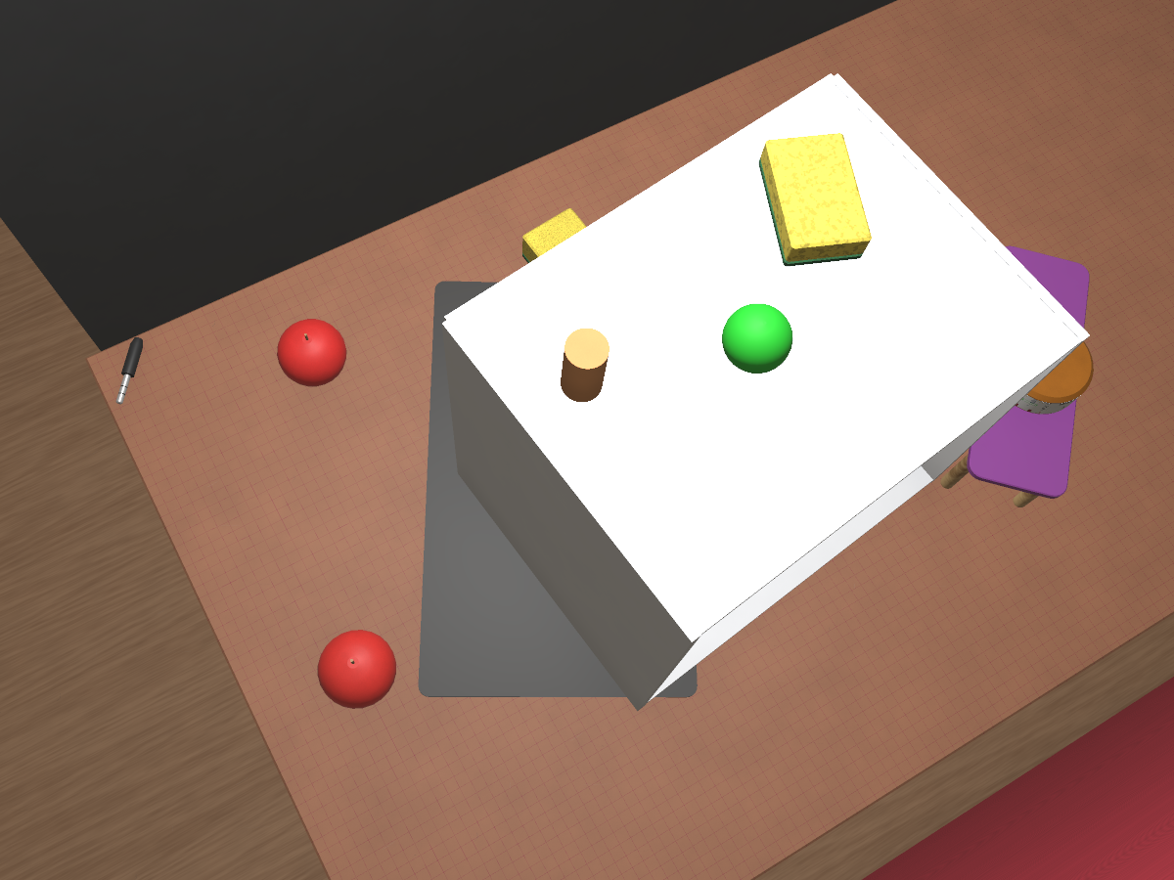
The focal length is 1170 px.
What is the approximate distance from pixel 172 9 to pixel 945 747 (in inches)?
37.55

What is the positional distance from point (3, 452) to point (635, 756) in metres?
1.214

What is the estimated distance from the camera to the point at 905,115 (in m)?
1.312

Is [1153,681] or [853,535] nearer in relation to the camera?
[853,535]

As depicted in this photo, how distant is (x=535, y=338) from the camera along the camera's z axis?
0.825 m

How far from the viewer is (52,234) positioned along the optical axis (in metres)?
1.199

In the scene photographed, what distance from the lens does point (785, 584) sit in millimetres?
1099

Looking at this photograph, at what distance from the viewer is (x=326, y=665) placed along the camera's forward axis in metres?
1.000

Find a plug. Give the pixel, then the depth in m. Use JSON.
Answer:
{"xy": [130, 367], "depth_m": 1.130}

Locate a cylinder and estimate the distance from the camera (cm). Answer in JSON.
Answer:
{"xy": [584, 364], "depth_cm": 75.8}

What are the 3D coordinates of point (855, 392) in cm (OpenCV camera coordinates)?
(19.0, -3.3, 82.7)

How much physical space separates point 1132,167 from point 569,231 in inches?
25.41

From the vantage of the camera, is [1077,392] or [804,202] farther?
[1077,392]

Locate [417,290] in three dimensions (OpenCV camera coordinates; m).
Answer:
(-0.173, -0.152, 1.193)

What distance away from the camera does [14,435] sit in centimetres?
179.0

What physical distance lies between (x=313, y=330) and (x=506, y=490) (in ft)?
0.894

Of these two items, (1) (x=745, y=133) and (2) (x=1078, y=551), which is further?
(2) (x=1078, y=551)

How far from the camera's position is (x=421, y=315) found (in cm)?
118.4

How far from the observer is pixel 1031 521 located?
115.0cm
